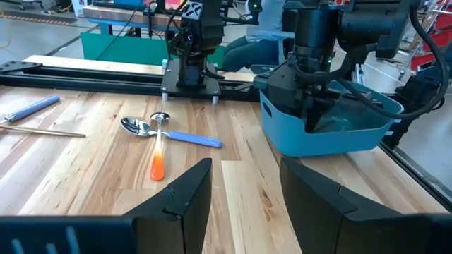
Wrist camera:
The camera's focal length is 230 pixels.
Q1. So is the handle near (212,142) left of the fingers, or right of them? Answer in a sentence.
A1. To line up with the handle near (212,142), the gripper must shift left.

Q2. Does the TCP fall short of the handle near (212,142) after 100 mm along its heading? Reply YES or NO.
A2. YES

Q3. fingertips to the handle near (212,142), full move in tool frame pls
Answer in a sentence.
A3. Shift 35 mm to the left, 92 mm down and 246 mm forward.

